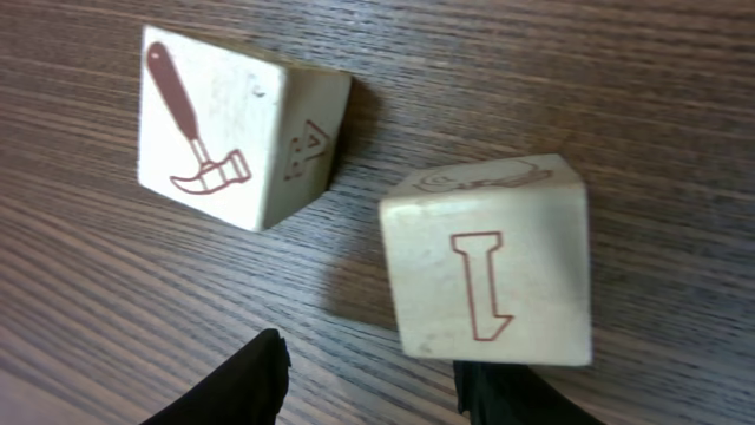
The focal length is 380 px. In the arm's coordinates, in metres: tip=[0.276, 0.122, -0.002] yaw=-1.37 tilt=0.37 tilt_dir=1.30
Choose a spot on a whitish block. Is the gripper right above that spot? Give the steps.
Whitish block: at (484, 220)
Where the gripper would land: (386, 328)
Offset right in the picture ≈ 0.024 m
Offset up in the picture ≈ 0.043 m
Picture right, in the arm's axes = (cos(yaw), sin(yaw)) = (cos(-1.37), sin(-1.37)) = (0.199, -0.980)
Picture up, in the arm's axes = (-sin(yaw), cos(yaw)) = (0.980, 0.199)
Move = offset right × picture right + offset up × picture up = 0.024 × (0.199, -0.980) + 0.043 × (0.980, 0.199) = (0.047, -0.015) m
Target = tip + move = (0.276, 0.122) + (0.047, -0.015) = (0.323, 0.107) m
Length of the move = √(0.047² + (-0.015)²) = 0.049 m
Lined up (within 0.02 m)? 0.049 ≥ 0.02, so no
